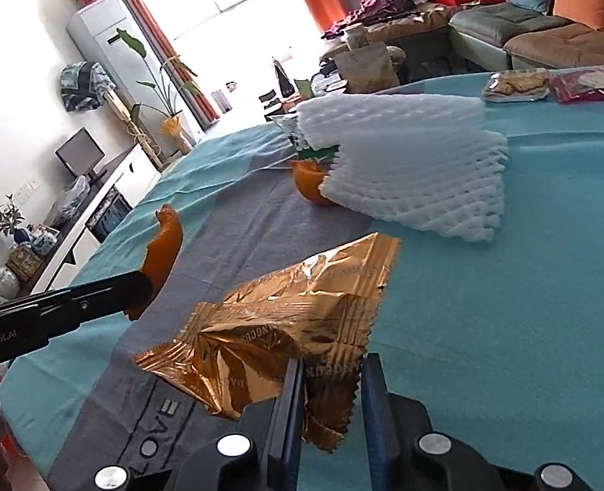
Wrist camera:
By my estimate, the spot at 133,177 is 2.6 m from the camera.
By my estimate, the spot at 294,59 is 4.0 m from the camera.
By my estimate, the spot at 140,0 is 2.9 m from the camera.
By my estimate, the spot at 30,260 is 1.7 m from the camera.
For the spot at 458,422 versus the spot at 238,271, closer to the camera is the spot at 458,422.
